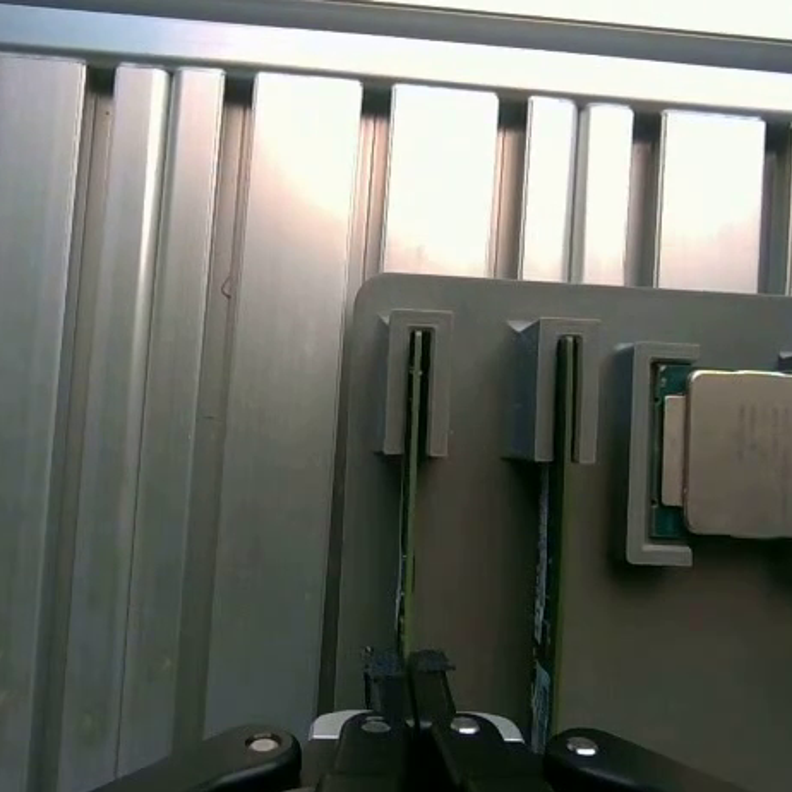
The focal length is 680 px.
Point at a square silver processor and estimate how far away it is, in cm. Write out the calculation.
Location: (756, 424)
Endpoints: (755, 537), (759, 373)
Apparent span = √((759 − 755)² + (537 − 373)²) = 164 px
Actual span ≈ 4.2 cm
Distance = focal length × actual span / apparent span = 680 × 4.2 / 164 = 17.4 cm
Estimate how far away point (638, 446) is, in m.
0.176
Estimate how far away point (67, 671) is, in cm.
18.6
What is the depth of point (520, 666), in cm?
18.3
